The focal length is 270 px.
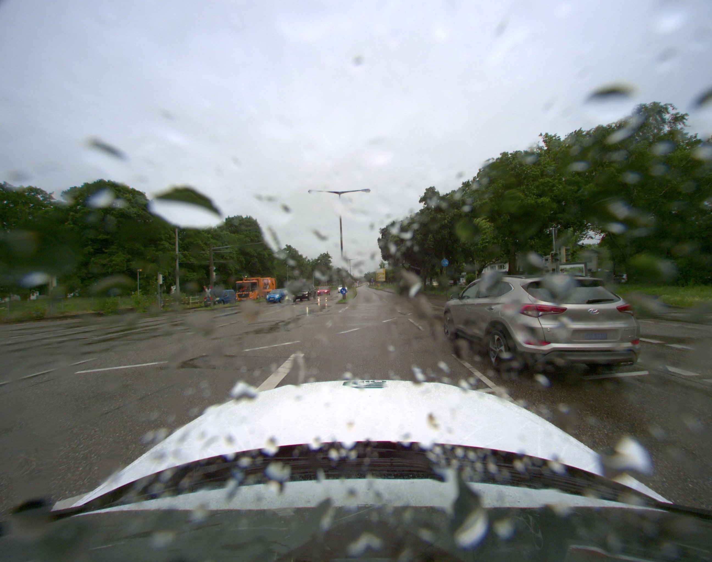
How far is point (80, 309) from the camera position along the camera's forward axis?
27.8m

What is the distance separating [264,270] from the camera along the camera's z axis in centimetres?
7186

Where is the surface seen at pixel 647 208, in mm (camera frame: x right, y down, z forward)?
(31350, -7678, 29165)

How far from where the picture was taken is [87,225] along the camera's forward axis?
33372 mm

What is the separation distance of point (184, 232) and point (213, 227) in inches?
458

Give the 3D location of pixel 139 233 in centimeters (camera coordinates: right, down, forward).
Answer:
(-3025, -626, 3637)

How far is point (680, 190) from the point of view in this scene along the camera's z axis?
23.3m

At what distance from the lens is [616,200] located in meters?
25.7

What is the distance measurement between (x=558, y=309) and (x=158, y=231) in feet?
156

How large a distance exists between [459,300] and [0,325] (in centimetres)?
2635

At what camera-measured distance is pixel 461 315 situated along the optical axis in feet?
20.0

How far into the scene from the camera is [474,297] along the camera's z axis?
6076mm

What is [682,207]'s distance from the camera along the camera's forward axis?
26.2 m

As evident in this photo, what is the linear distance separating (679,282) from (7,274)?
5858 cm

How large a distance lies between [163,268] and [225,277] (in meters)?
17.5

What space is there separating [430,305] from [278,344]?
567 inches

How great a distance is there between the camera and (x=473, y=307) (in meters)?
5.55

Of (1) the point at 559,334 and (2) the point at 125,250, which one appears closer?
(1) the point at 559,334

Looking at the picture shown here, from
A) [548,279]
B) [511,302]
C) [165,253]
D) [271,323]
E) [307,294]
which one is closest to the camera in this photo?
[548,279]

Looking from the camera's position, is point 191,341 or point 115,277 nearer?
point 191,341

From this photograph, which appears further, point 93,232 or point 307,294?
point 93,232

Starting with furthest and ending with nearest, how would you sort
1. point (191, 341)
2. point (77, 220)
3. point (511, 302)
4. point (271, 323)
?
point (77, 220) > point (271, 323) > point (191, 341) > point (511, 302)

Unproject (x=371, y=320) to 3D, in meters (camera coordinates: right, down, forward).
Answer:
(0.42, 1.66, 10.93)
